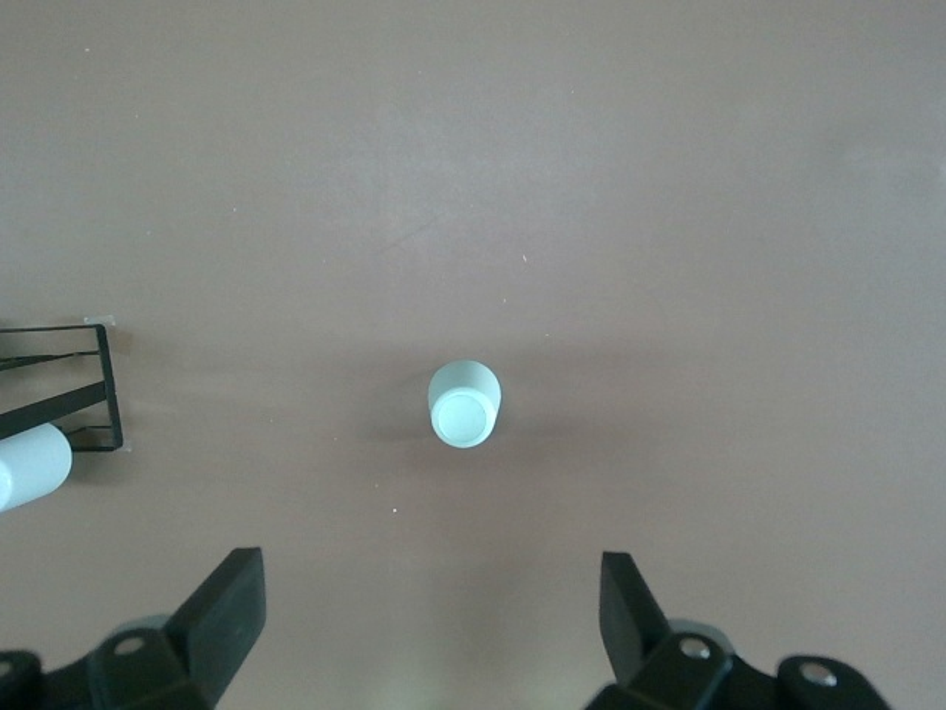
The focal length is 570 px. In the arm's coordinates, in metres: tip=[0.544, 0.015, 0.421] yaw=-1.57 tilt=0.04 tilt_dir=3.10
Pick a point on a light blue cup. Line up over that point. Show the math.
Light blue cup: pixel (464, 392)
Going straight down, the gripper lands at: (462, 353)
Gap right in the image: about 0.003 m
Gap up in the image: about -0.022 m
Image right, in the arm's axes = (cos(yaw), sin(yaw)) = (cos(-1.57), sin(-1.57)) = (0.001, -1.000)
Image up, in the arm's axes = (-sin(yaw), cos(yaw)) = (1.000, 0.001)
Move = gap right * image right + gap up * image up = 0.003 * (0.001, -1.000) + (-0.022) * (1.000, 0.001) = (-0.022, -0.003) m
Target = tip + move = (0.544, 0.015) + (-0.022, -0.003) = (0.522, 0.012) m
Length of the move = sqrt((-0.022)^2 + (-0.003)^2) = 0.022 m
Lined up to begin with (within 0.02 m)? 0.022 >= 0.02, so no
